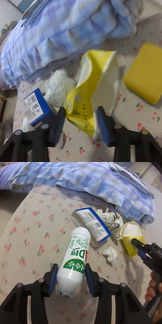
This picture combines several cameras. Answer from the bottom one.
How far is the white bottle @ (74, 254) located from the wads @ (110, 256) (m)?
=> 0.104m
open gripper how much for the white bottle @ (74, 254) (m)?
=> 0.030m
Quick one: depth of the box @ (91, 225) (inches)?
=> 6.1in
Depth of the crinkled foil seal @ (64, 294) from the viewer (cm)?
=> 7.5cm
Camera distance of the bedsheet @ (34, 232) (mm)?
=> 138mm
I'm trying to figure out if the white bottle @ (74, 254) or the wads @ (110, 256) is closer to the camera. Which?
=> the white bottle
